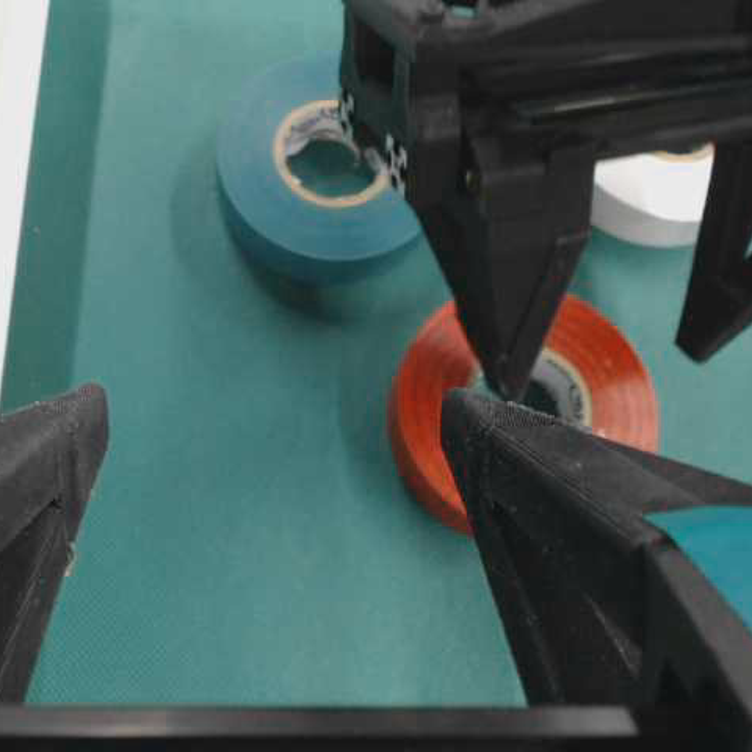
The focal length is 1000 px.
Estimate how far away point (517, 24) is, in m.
0.181
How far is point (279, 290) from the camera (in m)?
0.298
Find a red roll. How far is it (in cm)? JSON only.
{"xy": [588, 361], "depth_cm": 27.7}
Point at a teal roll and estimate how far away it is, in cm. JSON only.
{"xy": [317, 238], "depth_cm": 28.6}
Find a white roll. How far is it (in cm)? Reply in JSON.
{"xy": [647, 195], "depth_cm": 29.8}
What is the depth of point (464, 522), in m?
0.269
